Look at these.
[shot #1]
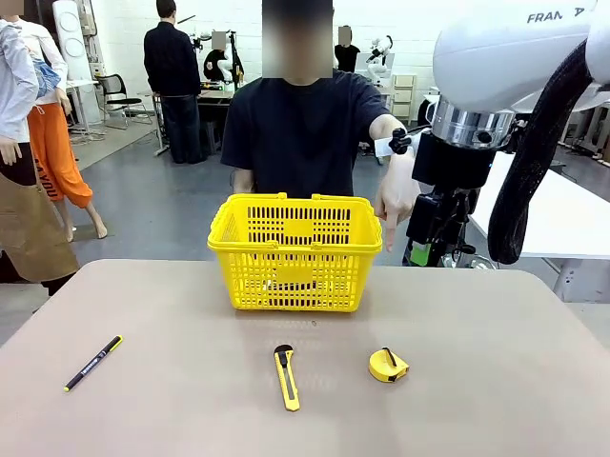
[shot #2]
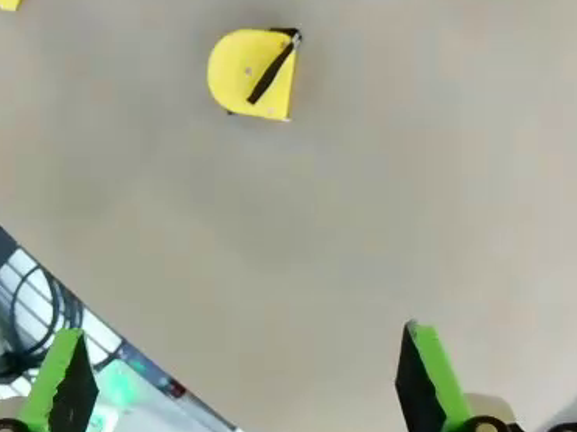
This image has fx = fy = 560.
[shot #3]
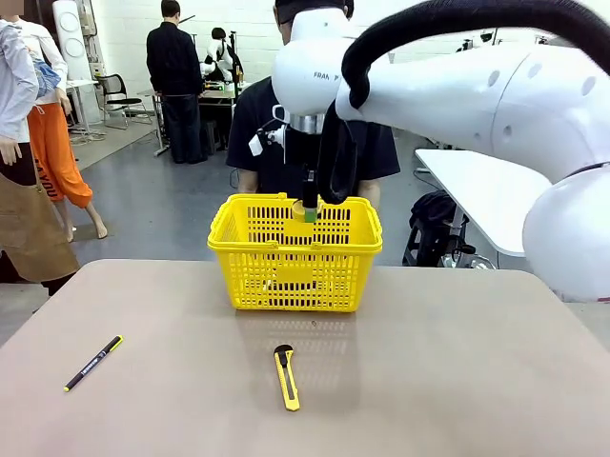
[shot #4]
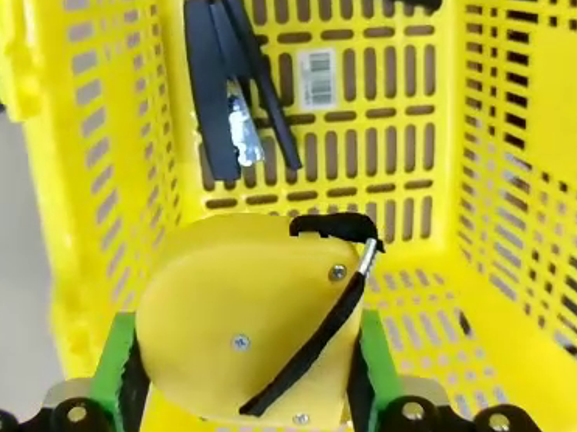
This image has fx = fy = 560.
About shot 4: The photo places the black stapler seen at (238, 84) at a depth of 329 mm.
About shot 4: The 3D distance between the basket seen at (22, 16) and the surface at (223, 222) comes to 92 mm.
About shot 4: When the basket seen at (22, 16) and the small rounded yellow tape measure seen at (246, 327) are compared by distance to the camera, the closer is the small rounded yellow tape measure.
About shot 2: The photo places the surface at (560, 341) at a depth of 486 mm.
